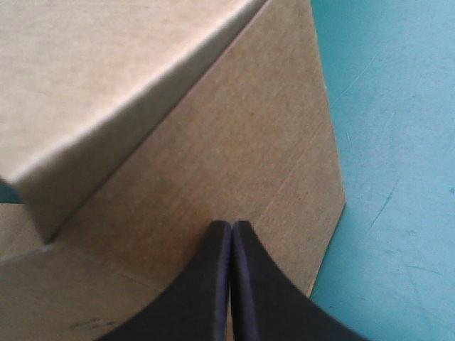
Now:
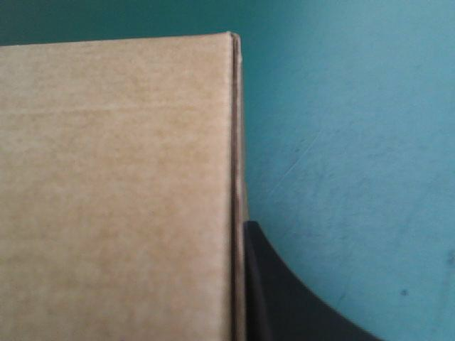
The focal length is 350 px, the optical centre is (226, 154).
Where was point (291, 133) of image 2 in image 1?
[344, 63]
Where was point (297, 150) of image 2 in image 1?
[349, 76]
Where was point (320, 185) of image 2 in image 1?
[371, 104]
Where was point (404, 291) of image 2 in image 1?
[452, 189]
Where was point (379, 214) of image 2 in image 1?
[430, 126]
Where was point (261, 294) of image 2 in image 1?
on the gripper
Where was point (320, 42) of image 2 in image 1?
out of view
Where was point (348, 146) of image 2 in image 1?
[399, 69]
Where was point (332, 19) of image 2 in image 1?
out of view
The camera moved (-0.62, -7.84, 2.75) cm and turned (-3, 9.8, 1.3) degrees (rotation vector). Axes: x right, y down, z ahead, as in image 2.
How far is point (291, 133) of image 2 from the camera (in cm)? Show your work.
Match in image 1: (344, 63)
Lens distortion: small
Without the rotation = (344, 63) rotated by (3, -9.8, -1.3) degrees = (279, 45)
Disparity in y = 45 - 133 = -88 px
Pixels from centre = 45 - 154 = -109 px
Depth = (focal length · move down - pixels from centre · move ahead) / disparity = (350 · (-7.84) - (-109) · 2.75) / (-88) = (-2744 - (-299.75)) / (-88) = -2444.25 / (-88) = 27.8 cm
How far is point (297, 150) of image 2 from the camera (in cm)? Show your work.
Match in image 1: (349, 76)
Lens distortion: small
Without the rotation = (349, 76) rotated by (3, -9.8, -1.3) degrees = (284, 58)
Disparity in y = 58 - 150 = -92 px
Pixels from centre = 58 - 154 = -96 px
Depth = (focal length · move down - pixels from centre · move ahead) / disparity = (350 · (-7.84) - (-96) · 2.75) / (-92) = (-2744 - (-264)) / (-92) = -2480 / (-92) = 27.0 cm
